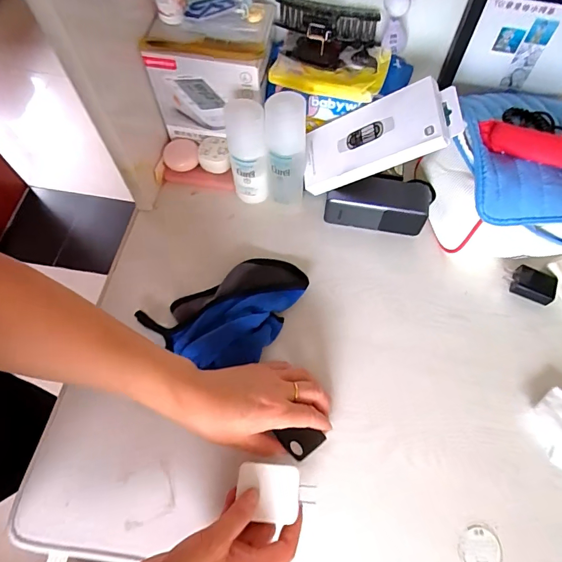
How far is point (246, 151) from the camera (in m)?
0.470
